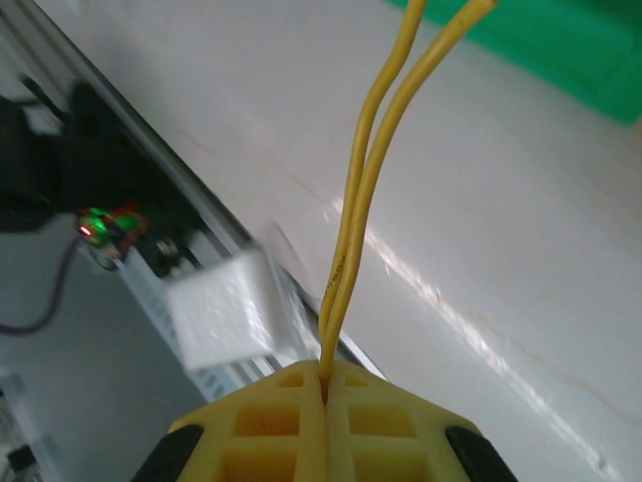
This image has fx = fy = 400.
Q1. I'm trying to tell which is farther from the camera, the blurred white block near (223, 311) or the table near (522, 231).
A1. the blurred white block

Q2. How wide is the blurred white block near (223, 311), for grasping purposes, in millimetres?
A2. 67 millimetres

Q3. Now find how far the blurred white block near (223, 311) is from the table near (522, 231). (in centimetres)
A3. 18.8 centimetres

